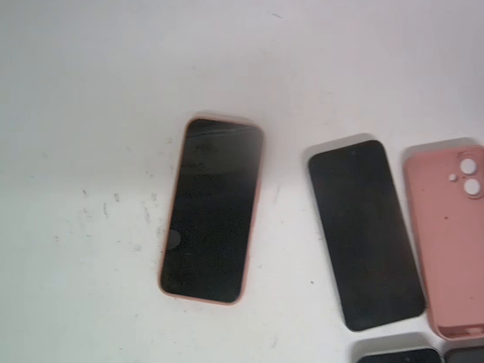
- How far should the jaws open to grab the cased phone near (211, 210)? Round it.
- 0.07m
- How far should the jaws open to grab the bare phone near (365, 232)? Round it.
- 0.07m
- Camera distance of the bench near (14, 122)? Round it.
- 0.28m
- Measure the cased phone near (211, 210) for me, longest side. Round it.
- 0.15m
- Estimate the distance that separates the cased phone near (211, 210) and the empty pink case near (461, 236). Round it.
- 0.22m
